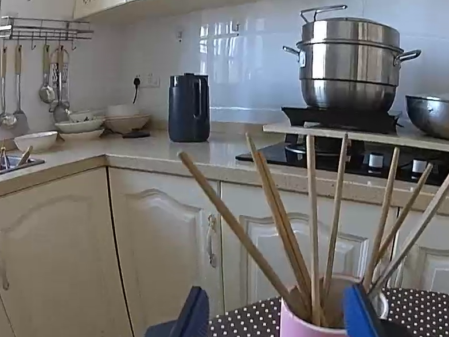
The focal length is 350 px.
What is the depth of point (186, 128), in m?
1.13
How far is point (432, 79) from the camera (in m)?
1.06
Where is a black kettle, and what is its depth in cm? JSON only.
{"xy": [190, 99], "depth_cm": 110.1}
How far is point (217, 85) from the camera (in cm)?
142.1
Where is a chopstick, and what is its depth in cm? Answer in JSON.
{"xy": [276, 281], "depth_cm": 24.3}
